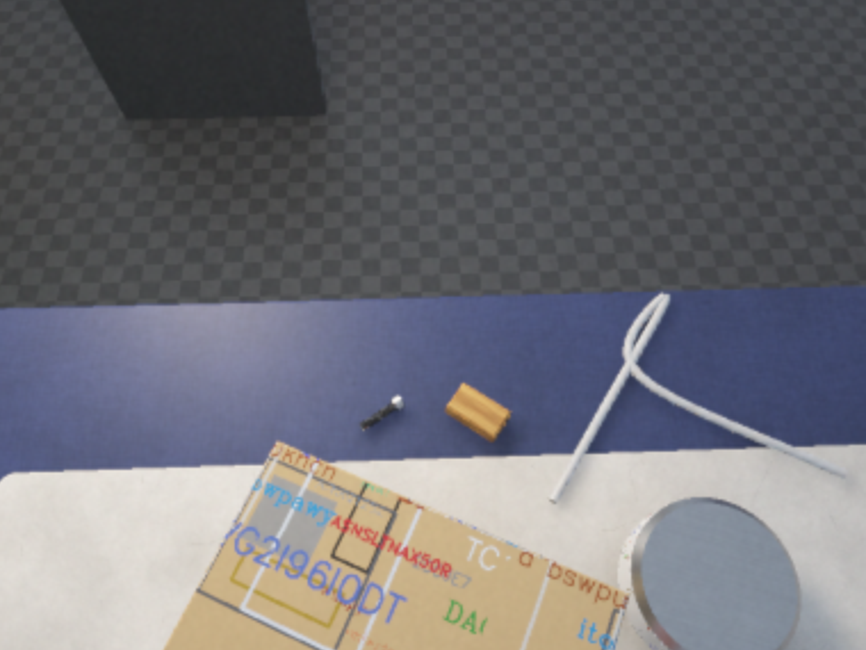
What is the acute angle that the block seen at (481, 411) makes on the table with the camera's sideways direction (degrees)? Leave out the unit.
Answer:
34
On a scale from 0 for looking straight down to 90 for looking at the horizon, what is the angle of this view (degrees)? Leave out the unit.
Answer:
27
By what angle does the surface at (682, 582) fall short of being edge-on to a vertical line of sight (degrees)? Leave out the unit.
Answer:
90
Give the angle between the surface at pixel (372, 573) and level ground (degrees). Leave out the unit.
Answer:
0
